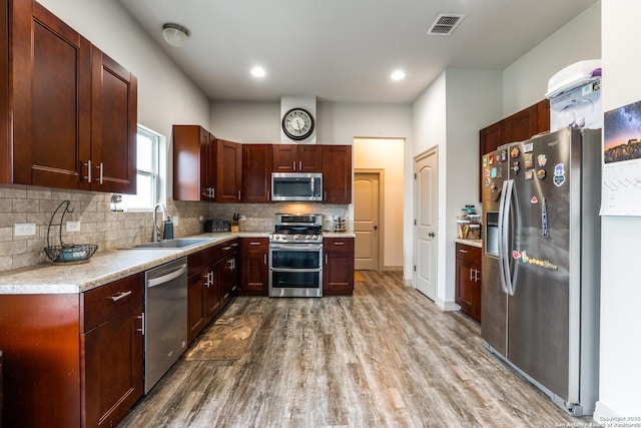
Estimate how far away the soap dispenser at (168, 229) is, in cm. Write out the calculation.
Endpoints: (168, 216), (168, 239)
True size ≈ 25.5 cm
Size in the image = 239 − 216 = 23 px
Focal length ≈ 300 px
Distance from the camera = focal length × true size ÷ size in the image = 300 × 25.5 ÷ 23 = 332.6 cm
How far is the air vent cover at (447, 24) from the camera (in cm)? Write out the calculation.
Endpoints: (427, 33), (464, 15)
True size ≈ 38.8 cm
Size in the image = √((464 − 427)² + (33 − 15)²) = 41 px
Distance from the camera = focal length × true size ÷ size in the image = 300 × 38.8 ÷ 41 = 283.9 cm
